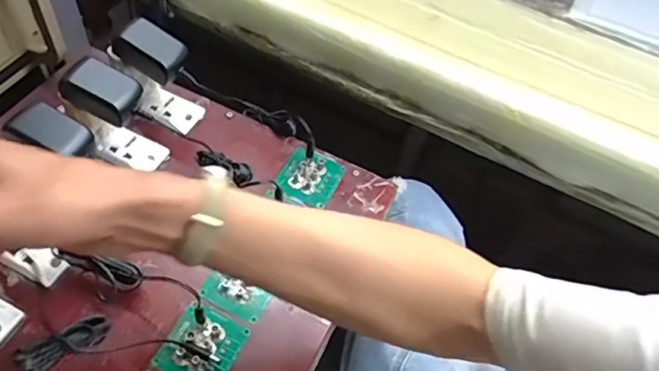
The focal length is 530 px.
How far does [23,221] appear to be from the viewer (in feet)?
0.90

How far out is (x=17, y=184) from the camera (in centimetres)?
27.8

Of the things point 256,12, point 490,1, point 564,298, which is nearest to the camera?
point 564,298

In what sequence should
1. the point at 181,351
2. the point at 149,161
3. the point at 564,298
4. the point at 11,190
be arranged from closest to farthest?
1. the point at 11,190
2. the point at 564,298
3. the point at 181,351
4. the point at 149,161

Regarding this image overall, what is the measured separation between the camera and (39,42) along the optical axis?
0.59 m

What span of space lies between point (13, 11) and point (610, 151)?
0.66m

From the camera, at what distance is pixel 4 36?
1.840 ft

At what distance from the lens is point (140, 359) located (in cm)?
44.8

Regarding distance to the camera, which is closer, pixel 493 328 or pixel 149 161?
pixel 493 328

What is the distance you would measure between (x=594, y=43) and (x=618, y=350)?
567 millimetres

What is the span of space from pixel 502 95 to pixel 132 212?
1.480 ft

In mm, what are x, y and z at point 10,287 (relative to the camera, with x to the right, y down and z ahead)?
(-288, 92, 467)

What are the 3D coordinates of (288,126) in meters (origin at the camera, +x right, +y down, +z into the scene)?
(-0.047, -0.069, 0.605)

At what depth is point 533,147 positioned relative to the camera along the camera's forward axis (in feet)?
1.95

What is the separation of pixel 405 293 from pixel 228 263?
11.7cm

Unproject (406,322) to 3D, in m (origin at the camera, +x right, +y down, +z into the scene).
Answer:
(0.052, 0.092, 0.356)

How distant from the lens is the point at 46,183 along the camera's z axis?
11.10 inches

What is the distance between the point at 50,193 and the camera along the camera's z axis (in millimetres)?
281

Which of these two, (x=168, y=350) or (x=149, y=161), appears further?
(x=149, y=161)

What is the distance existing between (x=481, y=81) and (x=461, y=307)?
0.33 meters

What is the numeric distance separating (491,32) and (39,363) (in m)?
0.65

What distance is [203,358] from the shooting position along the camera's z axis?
44.6 cm

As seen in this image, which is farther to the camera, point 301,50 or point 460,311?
point 301,50
